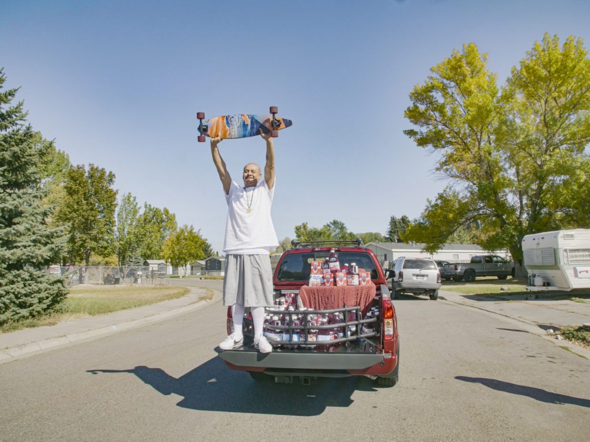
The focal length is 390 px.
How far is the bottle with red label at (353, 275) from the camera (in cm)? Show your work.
Edges: (352, 263), (353, 285)
True size ≈ 29.8 cm
Apparent size = sqrt((353 - 352)^2 + (285 - 263)^2) = 22 px
Distance from the camera = focal length * true size / apparent size = 390 * 29.8 / 22 = 528.3 cm
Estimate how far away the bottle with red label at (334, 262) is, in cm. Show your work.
Edges: (331, 250), (335, 272)
True size ≈ 31.5 cm
Apparent size = sqrt((335 - 331)^2 + (272 - 250)^2) = 22 px
Distance from the camera = focal length * true size / apparent size = 390 * 31.5 / 22 = 558.4 cm
